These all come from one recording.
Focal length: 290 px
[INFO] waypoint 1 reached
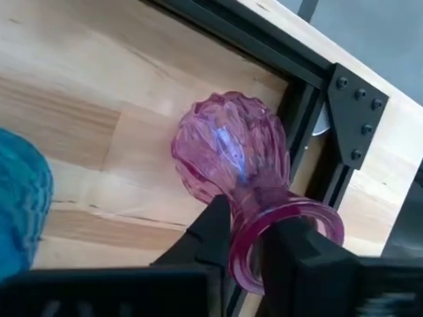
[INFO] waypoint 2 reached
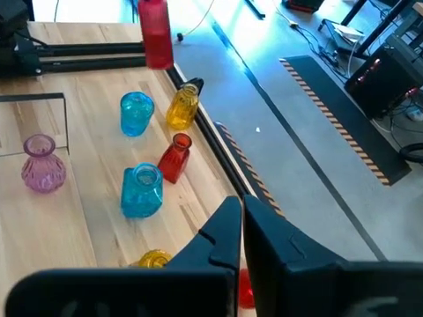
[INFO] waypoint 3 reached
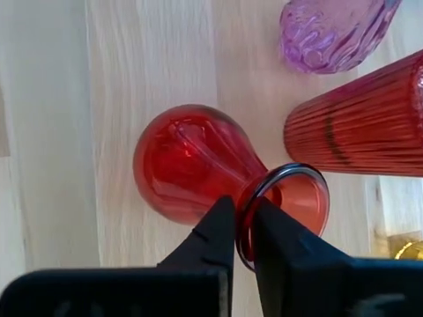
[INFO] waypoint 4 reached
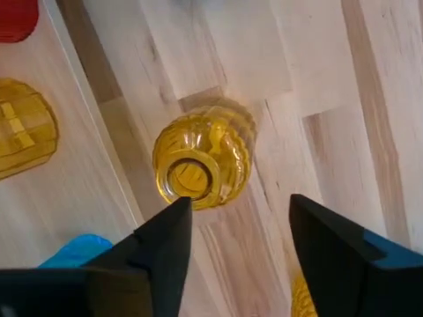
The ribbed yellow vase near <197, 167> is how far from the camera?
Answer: around 150 millimeters
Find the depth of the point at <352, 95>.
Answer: around 209 millimeters
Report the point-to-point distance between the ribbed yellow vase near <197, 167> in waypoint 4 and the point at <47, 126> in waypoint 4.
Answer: around 123 millimeters
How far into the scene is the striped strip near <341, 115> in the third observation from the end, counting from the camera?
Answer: around 2580 millimeters
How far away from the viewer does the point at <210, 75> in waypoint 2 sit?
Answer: around 2247 millimeters
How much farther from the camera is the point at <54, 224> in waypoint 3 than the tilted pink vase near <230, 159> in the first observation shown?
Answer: 115 millimeters
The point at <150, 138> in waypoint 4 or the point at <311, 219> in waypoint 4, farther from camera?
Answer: the point at <150, 138> in waypoint 4
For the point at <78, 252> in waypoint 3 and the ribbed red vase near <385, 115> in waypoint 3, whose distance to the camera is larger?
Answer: the point at <78, 252> in waypoint 3
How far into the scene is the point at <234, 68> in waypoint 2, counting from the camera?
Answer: around 2409 millimeters
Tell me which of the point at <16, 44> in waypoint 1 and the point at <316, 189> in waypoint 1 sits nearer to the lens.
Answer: the point at <16, 44> in waypoint 1
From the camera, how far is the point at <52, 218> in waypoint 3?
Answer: around 229 millimeters
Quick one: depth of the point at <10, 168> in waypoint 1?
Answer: around 108 millimeters
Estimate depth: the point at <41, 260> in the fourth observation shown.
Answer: around 273 millimeters
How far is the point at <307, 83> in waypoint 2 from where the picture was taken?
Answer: around 2679 millimeters
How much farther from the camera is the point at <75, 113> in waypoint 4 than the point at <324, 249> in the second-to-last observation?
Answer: 145 millimeters
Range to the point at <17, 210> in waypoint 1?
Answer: around 91 millimeters
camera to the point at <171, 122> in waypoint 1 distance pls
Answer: around 177 millimeters
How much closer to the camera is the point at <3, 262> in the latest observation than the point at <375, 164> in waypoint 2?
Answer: 2051 millimeters
